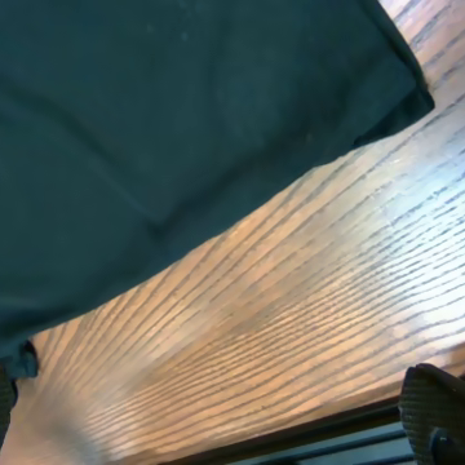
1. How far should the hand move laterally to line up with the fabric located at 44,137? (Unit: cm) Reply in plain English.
The left/right gap between the gripper fingers and the fabric located at 44,137 measures 10.3 cm to the left.
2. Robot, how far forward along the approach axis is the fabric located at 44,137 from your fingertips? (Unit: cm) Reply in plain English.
The fabric located at 44,137 lies ahead of the gripper tips, along the gripper axis, by 19.1 cm.
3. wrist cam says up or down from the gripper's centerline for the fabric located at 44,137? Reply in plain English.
In the wrist camera image, pointing straight at the fabric located at 44,137 requires the gripper to move up.
